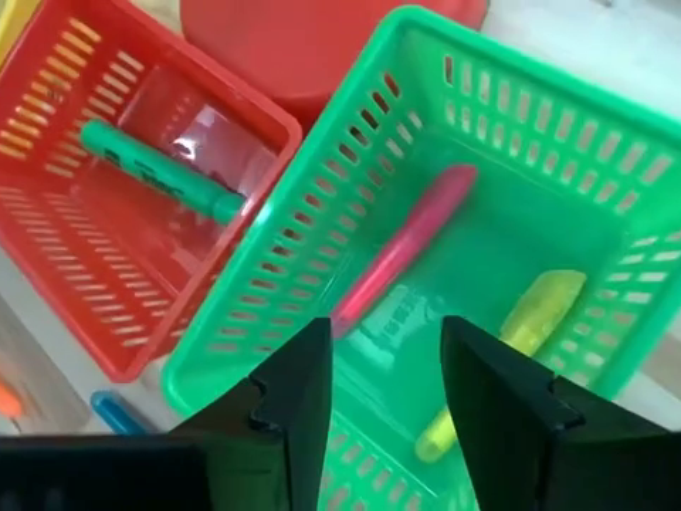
Q: Does the yellow-green marker @ (525,334) fall inside the left half of the frame?
[A] yes
[B] no
A: [B] no
Q: With pixel x growing to the right, is the x of the pink marker @ (403,249) minus the x of the yellow-green marker @ (525,334) positive or negative?
[A] positive
[B] negative
A: [B] negative
